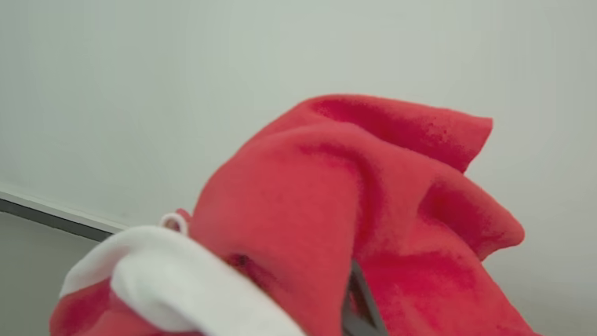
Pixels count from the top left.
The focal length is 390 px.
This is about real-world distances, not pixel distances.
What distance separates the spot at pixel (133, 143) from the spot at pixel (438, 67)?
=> Close to 575 mm.
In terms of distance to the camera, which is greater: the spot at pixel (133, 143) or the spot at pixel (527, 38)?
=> The spot at pixel (133, 143) is the more distant one.
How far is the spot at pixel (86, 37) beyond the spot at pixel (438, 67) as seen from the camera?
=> 156 mm, approximately.
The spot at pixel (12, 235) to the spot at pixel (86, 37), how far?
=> It's about 512 mm.
